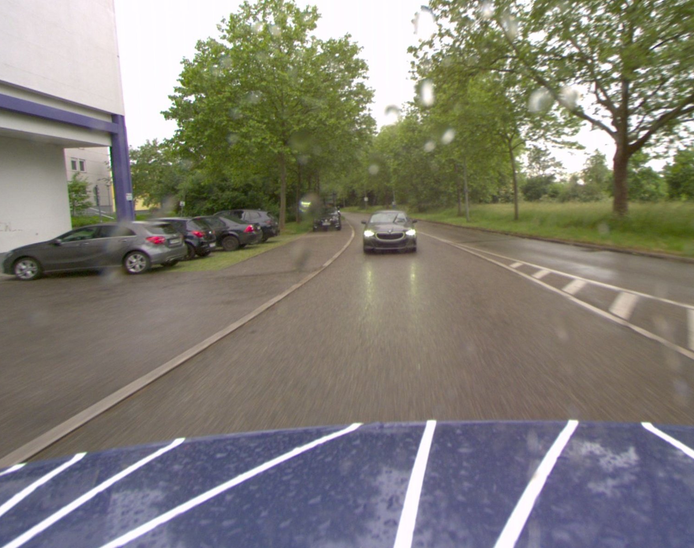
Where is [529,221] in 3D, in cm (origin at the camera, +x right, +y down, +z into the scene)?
(1053, -289, 2227)

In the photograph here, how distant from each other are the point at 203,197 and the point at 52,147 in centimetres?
2080

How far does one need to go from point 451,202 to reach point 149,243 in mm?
44973

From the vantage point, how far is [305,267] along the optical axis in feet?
41.6

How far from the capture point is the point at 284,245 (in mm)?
20163

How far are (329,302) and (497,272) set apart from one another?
4381mm

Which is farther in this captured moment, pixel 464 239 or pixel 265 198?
pixel 265 198

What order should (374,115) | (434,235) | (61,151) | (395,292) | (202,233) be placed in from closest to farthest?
1. (395,292)
2. (202,233)
3. (61,151)
4. (434,235)
5. (374,115)

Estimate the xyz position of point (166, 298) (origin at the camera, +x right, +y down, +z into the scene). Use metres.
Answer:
(-3.53, 0.43, 9.81)

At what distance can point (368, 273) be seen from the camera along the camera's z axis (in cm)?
1143

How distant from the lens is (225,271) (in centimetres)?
1316

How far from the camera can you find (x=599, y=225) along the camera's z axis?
1530 cm

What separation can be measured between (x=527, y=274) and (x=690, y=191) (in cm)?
5657

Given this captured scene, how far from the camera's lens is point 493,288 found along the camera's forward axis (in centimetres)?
817

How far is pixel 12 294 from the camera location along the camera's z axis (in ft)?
38.7

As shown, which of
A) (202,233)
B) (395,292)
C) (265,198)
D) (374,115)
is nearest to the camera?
(395,292)

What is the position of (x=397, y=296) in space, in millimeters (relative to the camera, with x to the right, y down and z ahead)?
(1053, 430, 8277)

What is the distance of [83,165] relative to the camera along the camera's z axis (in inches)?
2091

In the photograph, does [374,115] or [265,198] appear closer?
[374,115]

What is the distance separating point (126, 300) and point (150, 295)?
45cm

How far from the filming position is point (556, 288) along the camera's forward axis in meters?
7.74

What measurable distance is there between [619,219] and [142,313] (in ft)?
49.7

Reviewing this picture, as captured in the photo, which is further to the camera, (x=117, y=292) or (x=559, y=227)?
(x=559, y=227)
